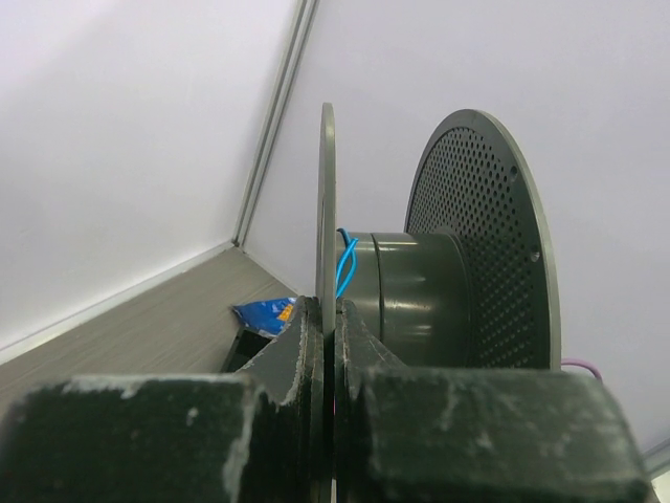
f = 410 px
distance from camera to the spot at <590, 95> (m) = 0.642
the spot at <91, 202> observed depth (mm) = 674
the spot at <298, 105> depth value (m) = 0.904
